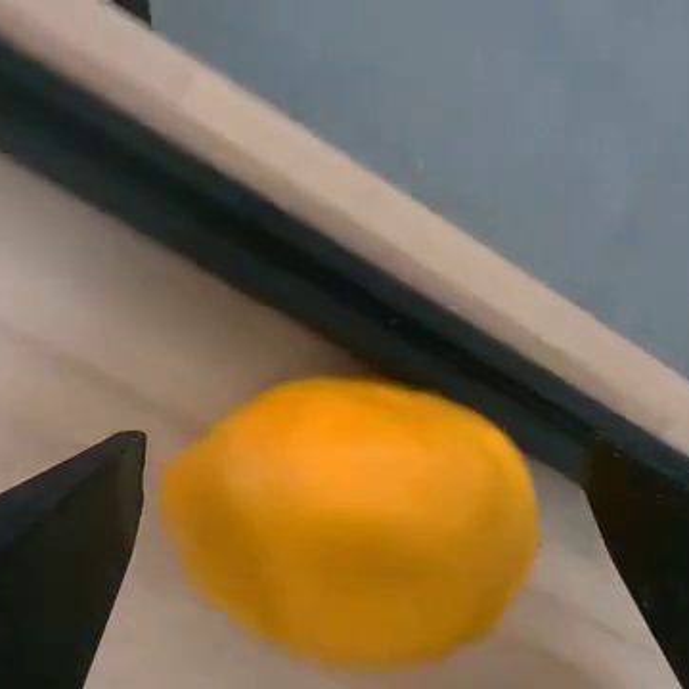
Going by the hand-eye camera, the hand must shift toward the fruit down.
